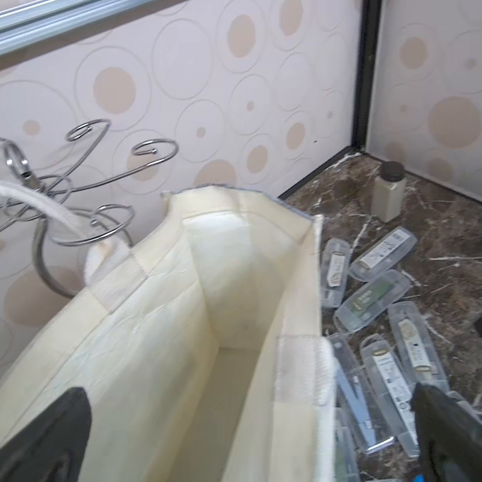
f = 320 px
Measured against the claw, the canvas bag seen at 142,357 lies left.
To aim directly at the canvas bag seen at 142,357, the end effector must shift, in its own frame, down.
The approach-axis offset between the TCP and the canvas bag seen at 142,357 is 0.15 metres.
